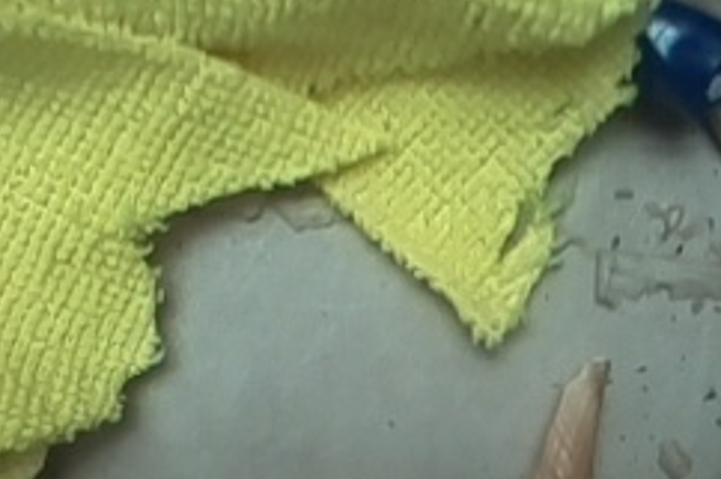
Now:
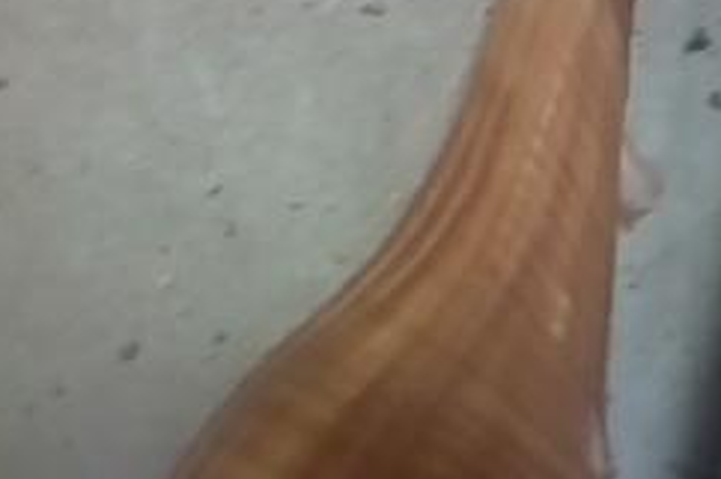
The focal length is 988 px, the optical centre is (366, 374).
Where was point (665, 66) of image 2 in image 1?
[695, 406]
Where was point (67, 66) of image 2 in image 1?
[420, 417]
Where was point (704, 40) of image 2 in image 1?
[714, 393]
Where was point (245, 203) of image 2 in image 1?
[497, 475]
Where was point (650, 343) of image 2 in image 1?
out of view
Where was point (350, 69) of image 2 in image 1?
[544, 414]
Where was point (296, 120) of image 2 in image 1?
[520, 437]
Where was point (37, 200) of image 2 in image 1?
[408, 475]
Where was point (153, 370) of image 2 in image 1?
out of view
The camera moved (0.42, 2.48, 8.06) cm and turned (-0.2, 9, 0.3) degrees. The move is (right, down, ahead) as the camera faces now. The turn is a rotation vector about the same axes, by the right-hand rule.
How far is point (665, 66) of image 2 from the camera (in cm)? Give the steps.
Match in image 1: (695, 406)
Lens distortion: small
With the camera's turn undone = (695, 406) rotated by (0.2, -9, -0.3) degrees = (530, 400)
Shift in y = 400 - 66 = 334 px
Pixels from centre = 400 - 374 = 26 px
Depth = (focal length × move down - pixels from centre × move ahead) / shift = (988 × 2.48 - 26 × 8.06) / 334 = (2450.24 - 209.56) / 334 = 2240.68 / 334 = 6.7 cm
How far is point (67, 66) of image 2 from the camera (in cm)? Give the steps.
Match in image 1: (420, 417)
Lens distortion: small
With the camera's turn undone = (420, 417) rotated by (0.2, -9, -0.3) degrees = (265, 414)
Shift in y = 414 - 66 = 348 px
Pixels from centre = 414 - 374 = 40 px
Depth = (focal length × move down - pixels from centre × move ahead) / shift = (988 × 2.48 - 40 × 8.06) / 348 = (2450.24 - 322.4) / 348 = 2127.84 / 348 = 6.1 cm
